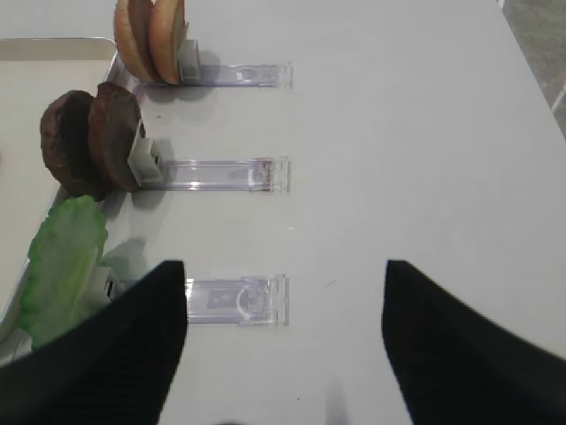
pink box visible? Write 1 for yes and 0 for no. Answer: 0
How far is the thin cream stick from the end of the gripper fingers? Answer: I don't see a thin cream stick.
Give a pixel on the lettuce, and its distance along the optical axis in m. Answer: (x=63, y=266), 0.264 m
